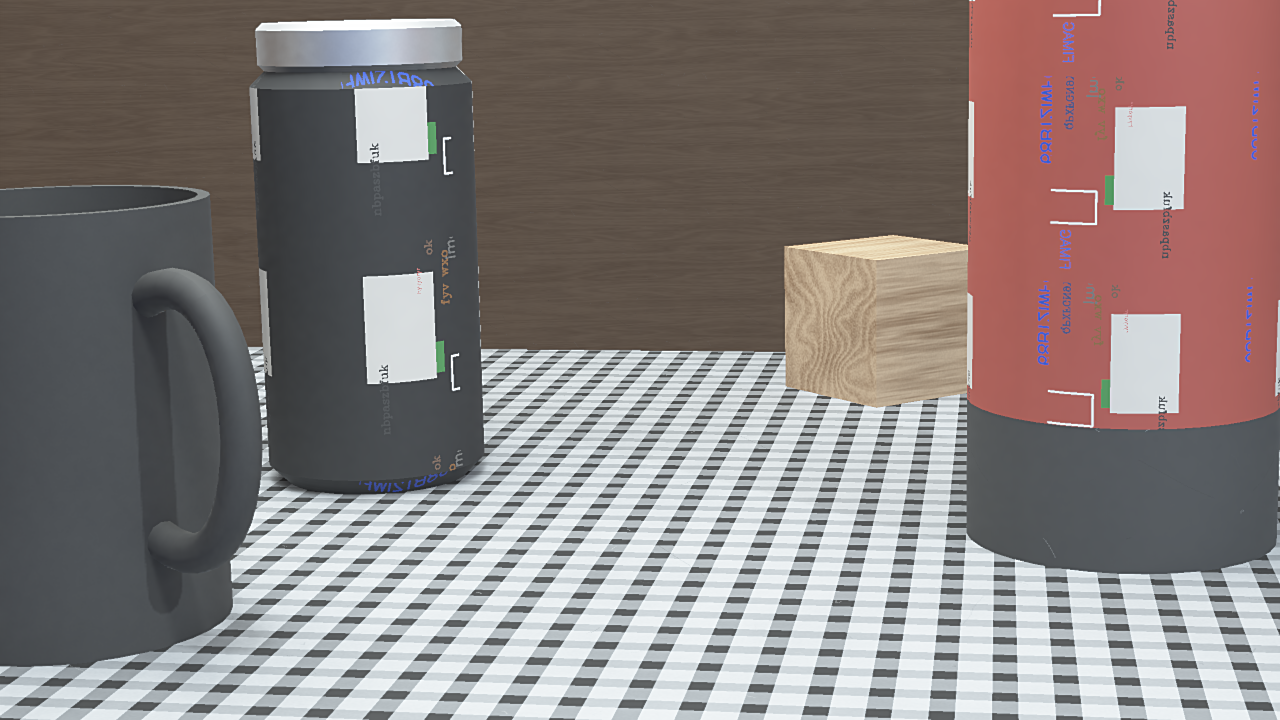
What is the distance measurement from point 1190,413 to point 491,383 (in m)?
0.367

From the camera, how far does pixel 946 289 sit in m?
0.806

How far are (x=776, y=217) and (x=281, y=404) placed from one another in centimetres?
302.3

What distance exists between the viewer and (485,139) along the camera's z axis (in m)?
3.649

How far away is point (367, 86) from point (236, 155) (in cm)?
309.0

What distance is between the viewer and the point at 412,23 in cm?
65.3

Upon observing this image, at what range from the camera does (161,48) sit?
3.630 m

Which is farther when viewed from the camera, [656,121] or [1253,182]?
[656,121]

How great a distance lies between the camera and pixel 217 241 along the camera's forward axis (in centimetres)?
368.7

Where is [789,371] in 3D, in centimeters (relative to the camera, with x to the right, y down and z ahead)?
(6.0, 0.5, 83.7)

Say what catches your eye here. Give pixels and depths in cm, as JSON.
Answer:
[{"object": "block", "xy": [877, 319], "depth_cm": 78.9}]

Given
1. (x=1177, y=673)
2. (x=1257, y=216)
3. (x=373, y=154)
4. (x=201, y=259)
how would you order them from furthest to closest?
1. (x=373, y=154)
2. (x=1257, y=216)
3. (x=201, y=259)
4. (x=1177, y=673)

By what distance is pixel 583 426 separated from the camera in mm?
772

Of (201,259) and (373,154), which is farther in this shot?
(373,154)

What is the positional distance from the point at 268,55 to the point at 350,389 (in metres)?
0.108

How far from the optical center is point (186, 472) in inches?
20.48

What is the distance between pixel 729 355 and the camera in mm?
914

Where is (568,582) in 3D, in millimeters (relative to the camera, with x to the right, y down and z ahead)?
(-19, 60, 569)
